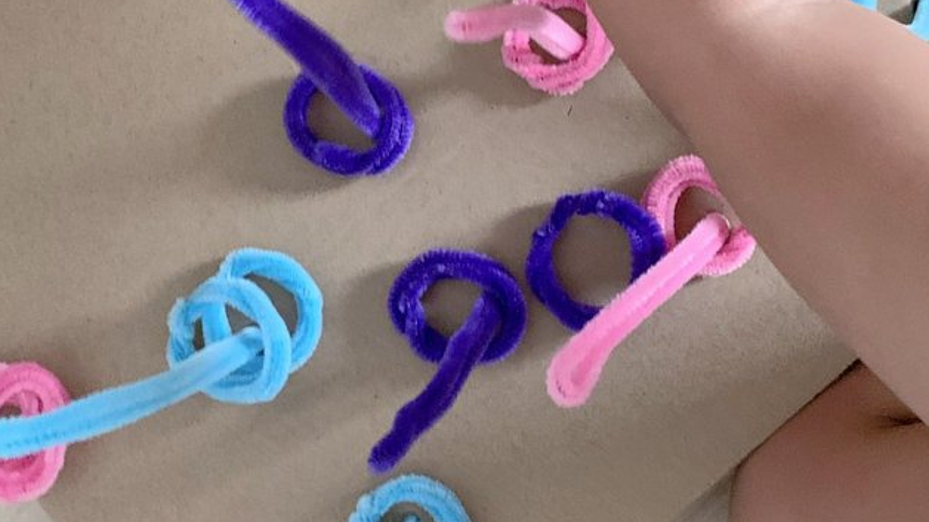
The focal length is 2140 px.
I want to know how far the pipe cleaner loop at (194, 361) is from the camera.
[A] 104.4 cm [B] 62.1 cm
[B]
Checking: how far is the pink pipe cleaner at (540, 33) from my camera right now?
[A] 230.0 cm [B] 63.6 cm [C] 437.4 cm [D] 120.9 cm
[B]
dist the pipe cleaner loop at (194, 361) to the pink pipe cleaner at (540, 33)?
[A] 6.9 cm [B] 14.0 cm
[B]
